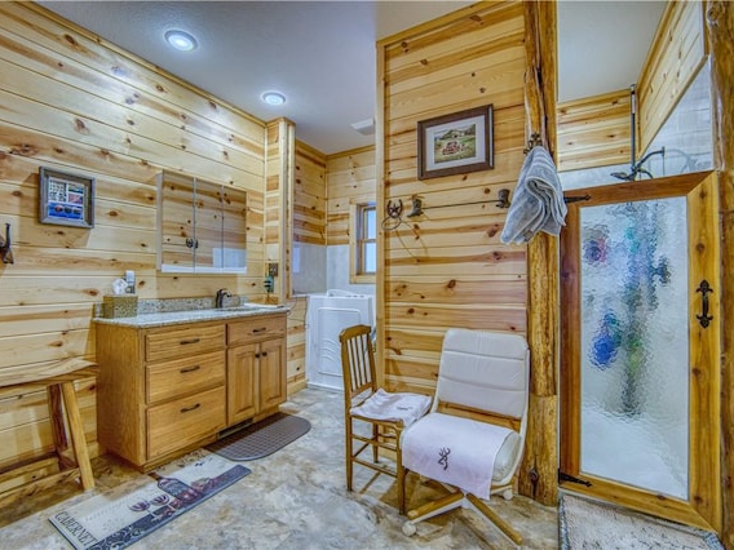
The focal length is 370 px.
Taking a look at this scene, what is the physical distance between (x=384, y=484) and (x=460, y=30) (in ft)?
9.10

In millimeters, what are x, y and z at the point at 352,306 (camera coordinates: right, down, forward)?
(-156, 325, 3810)

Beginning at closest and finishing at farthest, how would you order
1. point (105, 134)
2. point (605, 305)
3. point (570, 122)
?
1. point (605, 305)
2. point (105, 134)
3. point (570, 122)

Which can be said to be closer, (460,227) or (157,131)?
(460,227)

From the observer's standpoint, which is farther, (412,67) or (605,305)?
(412,67)

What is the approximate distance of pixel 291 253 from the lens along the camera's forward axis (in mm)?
3716

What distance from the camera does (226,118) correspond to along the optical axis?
328 centimetres

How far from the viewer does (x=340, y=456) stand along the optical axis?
245 centimetres

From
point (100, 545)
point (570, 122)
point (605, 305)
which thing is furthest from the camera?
point (570, 122)

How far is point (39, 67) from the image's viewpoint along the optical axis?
2134 millimetres

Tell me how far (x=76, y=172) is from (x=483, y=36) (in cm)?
264

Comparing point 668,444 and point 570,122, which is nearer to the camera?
point 668,444

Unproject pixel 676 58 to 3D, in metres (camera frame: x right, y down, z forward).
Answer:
(1.86, -1.30, 2.28)

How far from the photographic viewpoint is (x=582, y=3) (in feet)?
7.44

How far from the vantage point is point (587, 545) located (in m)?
1.68

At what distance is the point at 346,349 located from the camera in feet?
6.98

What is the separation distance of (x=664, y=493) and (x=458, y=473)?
3.76 feet

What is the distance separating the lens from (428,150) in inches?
94.8

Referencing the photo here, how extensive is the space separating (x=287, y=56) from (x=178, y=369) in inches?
89.7

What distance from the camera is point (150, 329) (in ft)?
7.13

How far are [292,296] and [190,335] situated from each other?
154cm

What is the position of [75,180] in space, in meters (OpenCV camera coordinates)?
(-1.81, -0.59, 2.27)

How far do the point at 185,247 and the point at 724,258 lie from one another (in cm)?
328
